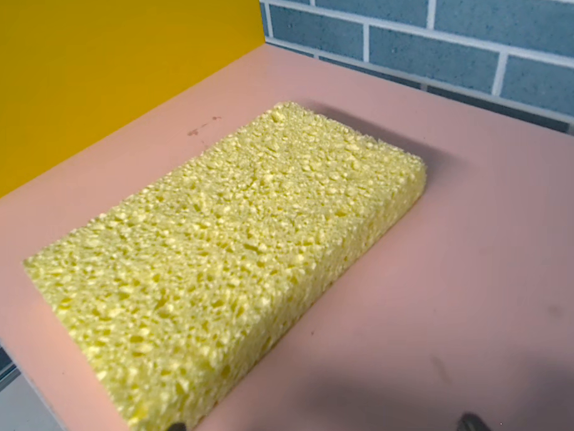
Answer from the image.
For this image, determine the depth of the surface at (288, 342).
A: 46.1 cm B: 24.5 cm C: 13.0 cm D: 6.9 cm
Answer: C
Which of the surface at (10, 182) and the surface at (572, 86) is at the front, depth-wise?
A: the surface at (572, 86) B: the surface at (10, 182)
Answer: B
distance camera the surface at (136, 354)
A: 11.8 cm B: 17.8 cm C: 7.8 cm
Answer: A
